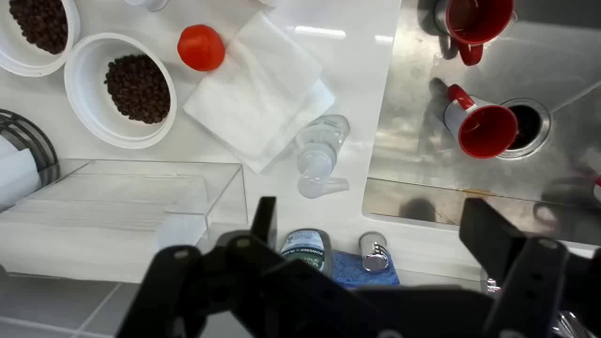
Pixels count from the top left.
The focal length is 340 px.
In this image, the depth of the point at (108, 68) is roughly 50 centimeters.
Between the point at (478, 91) and the bottle located at (321, 141), the greater distance from the camera belongs to the point at (478, 91).
The camera's distance to the point at (576, 156) comes out to 64 centimeters.
The range from the camera to the point at (115, 125) is 51 centimeters.
Along the camera's viewing axis, the point at (363, 18) is 44 centimeters out.
A straight line from the point at (490, 79) to the bottle located at (321, 141) would be 34 centimeters long.
From the lens, the point at (490, 79) is about 58 centimeters away.
